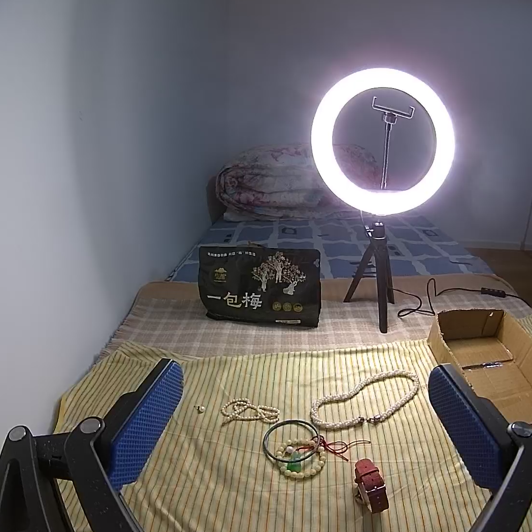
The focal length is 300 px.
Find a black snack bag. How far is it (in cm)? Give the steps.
Location: (260, 288)
Opposite edges: (197, 281), (320, 288)
Size in the image = √((320 - 197)² + (288 - 281)²) = 123 px
True size ≈ 23.6 cm
Distance = focal length × true size / size in the image = 300 × 23.6 / 123 = 57.6 cm
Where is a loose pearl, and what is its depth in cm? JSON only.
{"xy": [200, 409], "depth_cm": 36.3}
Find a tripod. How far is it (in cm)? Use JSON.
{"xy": [380, 267], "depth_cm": 54.0}
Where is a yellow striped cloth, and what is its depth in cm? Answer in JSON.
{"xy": [214, 506], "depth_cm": 24.4}
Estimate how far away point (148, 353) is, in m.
0.457
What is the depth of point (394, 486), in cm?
26.6
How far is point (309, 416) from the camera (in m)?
0.372
